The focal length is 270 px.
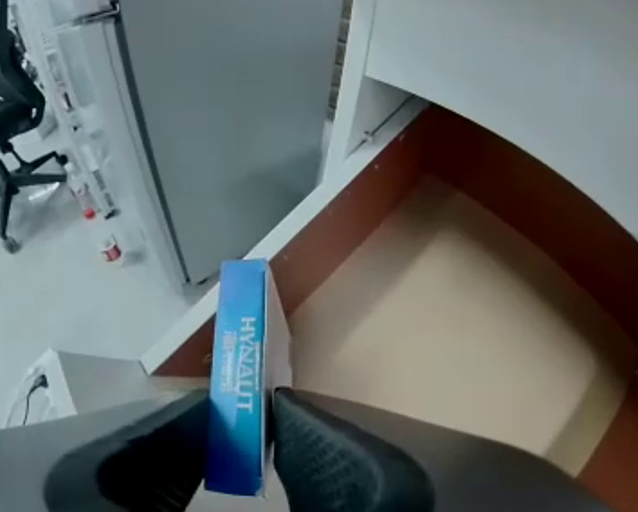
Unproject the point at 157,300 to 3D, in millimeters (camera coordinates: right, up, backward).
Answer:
(-503, -146, -755)

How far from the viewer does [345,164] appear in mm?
162

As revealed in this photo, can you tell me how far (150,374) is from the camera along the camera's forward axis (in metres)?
0.128

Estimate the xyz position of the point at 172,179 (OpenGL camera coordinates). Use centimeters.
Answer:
(-28.5, 15.6, -47.4)

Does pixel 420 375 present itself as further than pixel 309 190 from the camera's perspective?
No

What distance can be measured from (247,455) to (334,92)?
869 mm

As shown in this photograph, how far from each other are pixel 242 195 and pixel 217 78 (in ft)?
1.067

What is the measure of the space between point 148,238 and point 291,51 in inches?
20.92

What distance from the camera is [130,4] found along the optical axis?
0.226 meters

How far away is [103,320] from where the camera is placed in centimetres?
66.6

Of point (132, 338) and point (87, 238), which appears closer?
point (132, 338)

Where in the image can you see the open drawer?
(473, 316)

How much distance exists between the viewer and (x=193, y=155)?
48.6 centimetres

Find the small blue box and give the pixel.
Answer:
[242,330]

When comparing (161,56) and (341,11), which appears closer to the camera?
(161,56)

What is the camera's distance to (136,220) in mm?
531

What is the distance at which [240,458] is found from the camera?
0.093 metres

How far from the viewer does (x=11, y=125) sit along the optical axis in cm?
57.0

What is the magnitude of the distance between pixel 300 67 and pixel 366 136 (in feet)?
1.834
